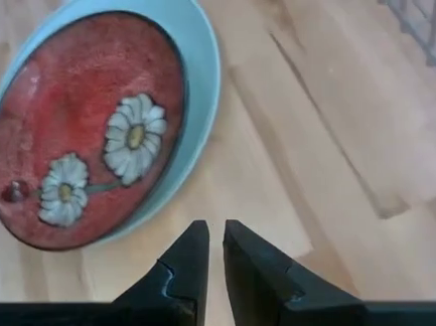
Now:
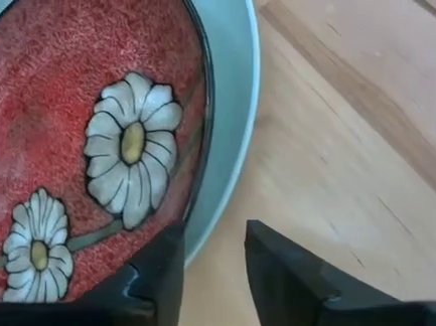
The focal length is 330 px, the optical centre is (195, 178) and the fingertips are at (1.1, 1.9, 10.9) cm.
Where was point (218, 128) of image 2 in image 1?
[186, 138]
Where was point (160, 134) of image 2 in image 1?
[153, 135]
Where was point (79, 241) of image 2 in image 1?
[92, 188]
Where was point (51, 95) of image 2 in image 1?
[88, 92]
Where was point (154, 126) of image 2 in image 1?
[150, 130]
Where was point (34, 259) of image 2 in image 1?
[61, 194]
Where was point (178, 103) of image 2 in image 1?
[166, 120]
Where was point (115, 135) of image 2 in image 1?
[126, 129]
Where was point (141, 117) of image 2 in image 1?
[144, 122]
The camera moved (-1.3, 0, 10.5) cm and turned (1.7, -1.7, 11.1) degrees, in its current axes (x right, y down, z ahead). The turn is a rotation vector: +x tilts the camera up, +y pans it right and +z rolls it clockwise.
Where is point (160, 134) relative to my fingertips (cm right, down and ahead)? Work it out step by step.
Same point in image 1: (153, 135)
Lens distortion: small
Without the rotation = (153, 135) rotated by (-1.7, 1.7, -11.1) degrees = (156, 153)
Disparity in y = 153 − 134 = 19 px
Pixels from centre = 153 − 178 = -25 px
Depth = (focal length × move down − pixels from centre × move ahead) / disparity = (330 × 0 − (-25) × 10.5) / 19 = (0 − (-262.5)) / 19 = 262.5 / 19 = 13.8 cm
Right of the camera = (x − centre x) × depth / focal length = (160 − 195) × 13.8 / 330 = -1.5 cm
Down from the camera = (y − centre y) × depth / focal length = (134 − 178) × 13.8 / 330 = -1.8 cm
From the fingertips = (right, down, depth) − fingertips = (-1.5, -1.8, 13.8) − (1.1, 1.9, 10.9) = (-2.6, -3.7, 2.9) cm
Between the fingers? no
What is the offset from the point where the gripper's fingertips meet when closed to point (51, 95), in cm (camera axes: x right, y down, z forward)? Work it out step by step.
Same point in image 1: (88, 92)
Lens distortion: small
Without the rotation = (88, 92) rotated by (-1.7, 1.7, -11.1) degrees = (86, 124)
Disparity in x = 86 − 51 = 35 px
Pixels from centre = 86 − 195 = -109 px
Depth = (focal length × move right − pixels from centre × move ahead) / disparity = (330 × (-1.3) − (-109) × 10.5) / 35 = (-429 − (-1144.5)) / 35 = 715.5 / 35 = 20.4 cm
Right of the camera = (x − centre x) × depth / focal length = (51 − 195) × 20.4 / 330 = -8.9 cm
Down from the camera = (y − centre y) × depth / focal length = (95 − 178) × 20.4 / 330 = -5.1 cm
From the fingertips = (right, down, depth) − fingertips = (-8.9, -5.1, 20.4) − (1.1, 1.9, 10.9) = (-10.0, -7.0, 9.5) cm
Between the fingers? no
